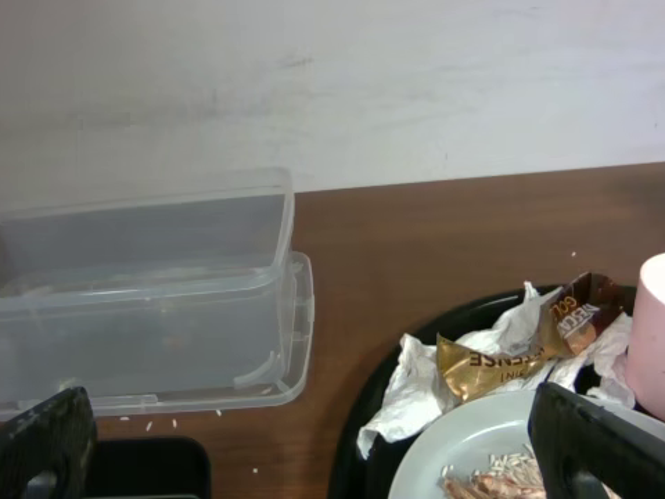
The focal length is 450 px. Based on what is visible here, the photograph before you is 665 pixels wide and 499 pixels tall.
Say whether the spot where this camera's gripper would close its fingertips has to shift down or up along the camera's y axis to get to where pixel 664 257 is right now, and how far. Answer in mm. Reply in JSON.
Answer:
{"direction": "up", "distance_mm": 30}

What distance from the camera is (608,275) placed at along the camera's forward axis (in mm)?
413

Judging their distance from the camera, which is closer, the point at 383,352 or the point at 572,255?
the point at 383,352

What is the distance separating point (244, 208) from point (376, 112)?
0.800 ft

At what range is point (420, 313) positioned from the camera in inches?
15.13

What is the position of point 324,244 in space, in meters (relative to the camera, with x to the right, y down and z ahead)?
(-0.009, -0.005, 0.501)

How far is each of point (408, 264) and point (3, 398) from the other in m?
0.362

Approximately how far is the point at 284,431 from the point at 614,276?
32.2 cm

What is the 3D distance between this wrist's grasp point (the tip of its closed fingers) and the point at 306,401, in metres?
0.228

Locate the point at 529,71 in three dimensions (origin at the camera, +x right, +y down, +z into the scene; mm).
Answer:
(240, -217, 555)

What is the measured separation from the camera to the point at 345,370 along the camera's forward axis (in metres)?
0.334

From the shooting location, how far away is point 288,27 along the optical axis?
0.526m

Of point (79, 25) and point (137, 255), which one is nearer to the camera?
point (137, 255)

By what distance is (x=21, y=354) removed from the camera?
29.3 centimetres

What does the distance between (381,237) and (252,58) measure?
268 millimetres

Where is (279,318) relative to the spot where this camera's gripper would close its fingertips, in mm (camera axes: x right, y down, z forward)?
(-29, 9, 188)

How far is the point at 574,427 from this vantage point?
3.20 inches

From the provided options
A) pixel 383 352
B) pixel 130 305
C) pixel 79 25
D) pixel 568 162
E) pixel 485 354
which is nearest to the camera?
pixel 130 305

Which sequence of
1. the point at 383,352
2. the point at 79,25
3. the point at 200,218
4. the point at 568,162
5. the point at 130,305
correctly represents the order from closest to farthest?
the point at 130,305 < the point at 383,352 < the point at 200,218 < the point at 79,25 < the point at 568,162

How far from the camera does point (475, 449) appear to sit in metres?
0.261

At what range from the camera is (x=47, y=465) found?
7.8 cm

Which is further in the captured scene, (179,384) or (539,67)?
(539,67)

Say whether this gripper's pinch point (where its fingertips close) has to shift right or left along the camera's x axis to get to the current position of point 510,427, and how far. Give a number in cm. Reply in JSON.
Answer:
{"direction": "right", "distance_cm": 11.1}

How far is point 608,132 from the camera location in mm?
595

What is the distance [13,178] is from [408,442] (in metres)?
0.640

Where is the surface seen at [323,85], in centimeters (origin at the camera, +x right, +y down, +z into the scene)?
(-1.2, -20.4, 55.9)

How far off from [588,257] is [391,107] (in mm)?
288
